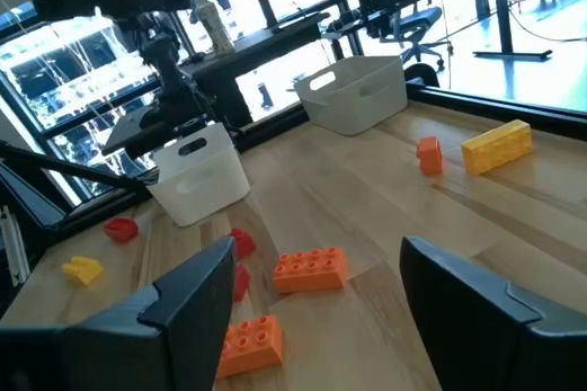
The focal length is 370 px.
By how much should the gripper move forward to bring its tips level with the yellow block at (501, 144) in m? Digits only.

0.264

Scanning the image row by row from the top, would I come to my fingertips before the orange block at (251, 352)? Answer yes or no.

yes

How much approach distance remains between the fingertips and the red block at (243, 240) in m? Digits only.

0.276

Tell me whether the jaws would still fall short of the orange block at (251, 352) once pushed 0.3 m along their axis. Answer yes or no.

no

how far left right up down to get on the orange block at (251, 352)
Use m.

0.037 left / 0.153 down

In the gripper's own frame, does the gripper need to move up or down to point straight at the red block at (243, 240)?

down

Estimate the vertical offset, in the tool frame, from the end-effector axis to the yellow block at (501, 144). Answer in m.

0.031 down

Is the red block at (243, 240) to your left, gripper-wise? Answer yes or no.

yes

